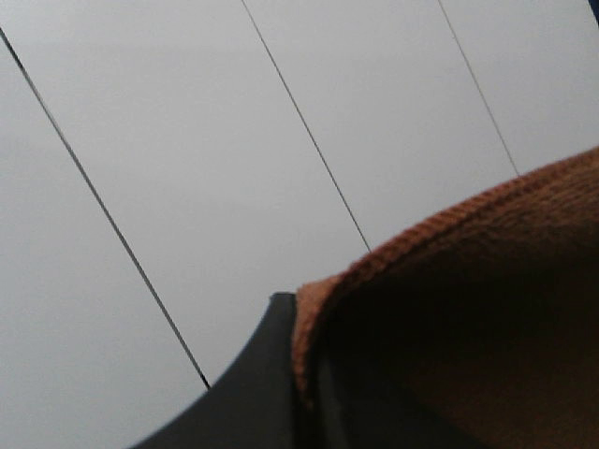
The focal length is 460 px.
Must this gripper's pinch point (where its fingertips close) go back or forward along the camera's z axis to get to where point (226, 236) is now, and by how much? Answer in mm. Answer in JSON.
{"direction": "forward", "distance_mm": 502}

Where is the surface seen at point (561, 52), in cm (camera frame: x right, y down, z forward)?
(46.2, -26.5, 81.8)

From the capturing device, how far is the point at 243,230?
0.631 meters

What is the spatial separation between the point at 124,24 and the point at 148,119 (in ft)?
0.400

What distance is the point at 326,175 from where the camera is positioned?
26.47 inches

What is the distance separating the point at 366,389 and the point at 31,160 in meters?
0.585

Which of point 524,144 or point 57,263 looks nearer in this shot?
point 57,263

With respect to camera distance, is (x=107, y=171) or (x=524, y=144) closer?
(x=107, y=171)

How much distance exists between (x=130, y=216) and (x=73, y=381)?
8.13 inches

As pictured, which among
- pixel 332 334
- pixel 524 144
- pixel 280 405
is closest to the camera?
pixel 280 405

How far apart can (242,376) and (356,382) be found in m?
0.019

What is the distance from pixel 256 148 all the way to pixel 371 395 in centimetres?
58.3

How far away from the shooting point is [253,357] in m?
0.084

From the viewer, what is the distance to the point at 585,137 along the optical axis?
2.726 feet

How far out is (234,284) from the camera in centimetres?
62.4

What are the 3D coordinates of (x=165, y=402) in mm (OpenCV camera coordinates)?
(-168, 252, 590)

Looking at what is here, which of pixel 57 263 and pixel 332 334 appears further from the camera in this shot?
pixel 57 263

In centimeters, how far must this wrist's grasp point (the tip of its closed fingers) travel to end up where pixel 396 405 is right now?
5.4

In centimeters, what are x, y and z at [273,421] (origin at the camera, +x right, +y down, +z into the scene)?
(-0.3, 3.0, 6.4)

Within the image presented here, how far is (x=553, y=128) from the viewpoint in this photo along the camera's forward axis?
2.650 ft

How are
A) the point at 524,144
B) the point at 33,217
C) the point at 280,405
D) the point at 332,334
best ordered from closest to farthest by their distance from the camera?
the point at 280,405
the point at 332,334
the point at 33,217
the point at 524,144

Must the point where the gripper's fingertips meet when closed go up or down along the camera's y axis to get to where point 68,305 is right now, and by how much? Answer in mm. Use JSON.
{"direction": "down", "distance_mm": 90}

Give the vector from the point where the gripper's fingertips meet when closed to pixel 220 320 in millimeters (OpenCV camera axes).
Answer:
(-103, 123, 496)

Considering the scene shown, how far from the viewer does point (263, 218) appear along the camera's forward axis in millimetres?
640

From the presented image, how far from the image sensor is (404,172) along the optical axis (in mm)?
716

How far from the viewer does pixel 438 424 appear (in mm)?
64

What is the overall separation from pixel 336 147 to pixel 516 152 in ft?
1.068
